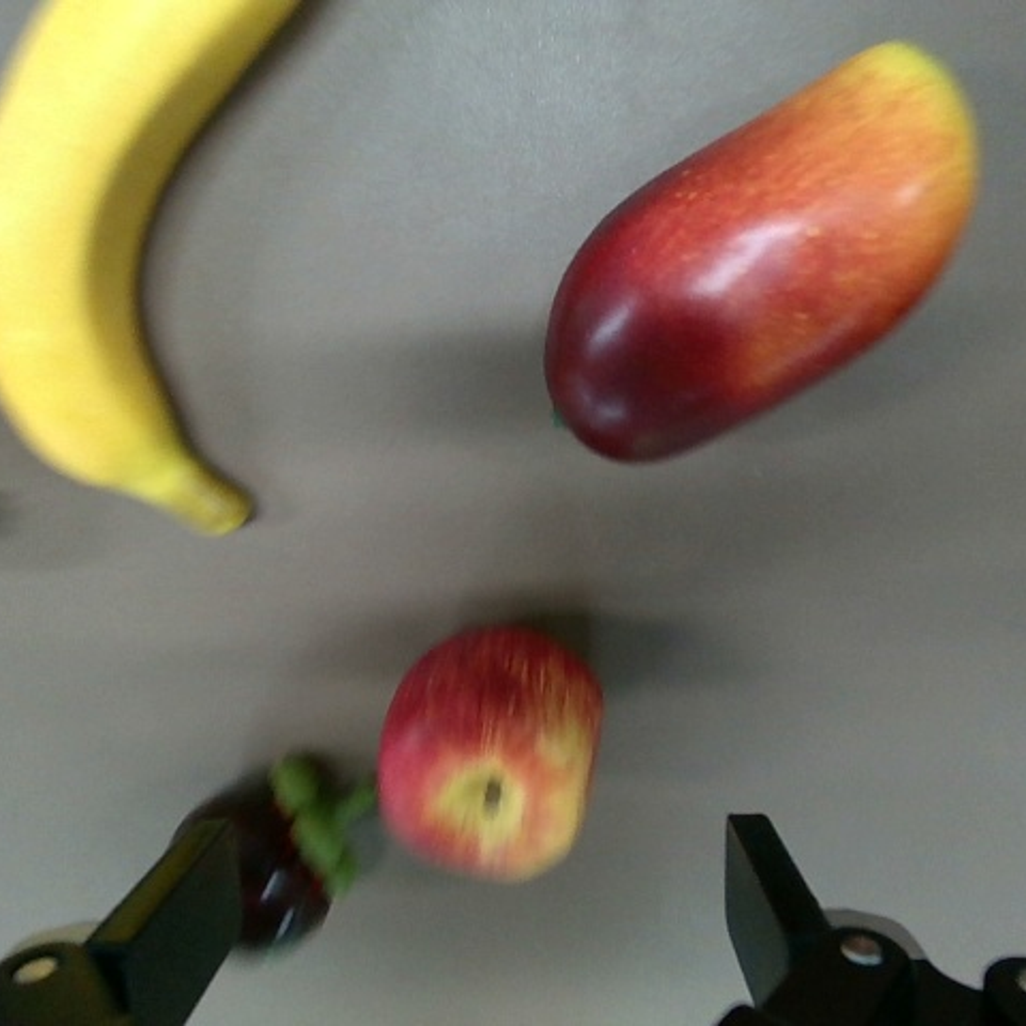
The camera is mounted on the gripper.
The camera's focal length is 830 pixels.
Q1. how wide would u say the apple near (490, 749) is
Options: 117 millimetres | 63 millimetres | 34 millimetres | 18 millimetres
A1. 63 millimetres

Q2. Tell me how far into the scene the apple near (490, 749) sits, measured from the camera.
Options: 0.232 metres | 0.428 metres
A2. 0.232 metres

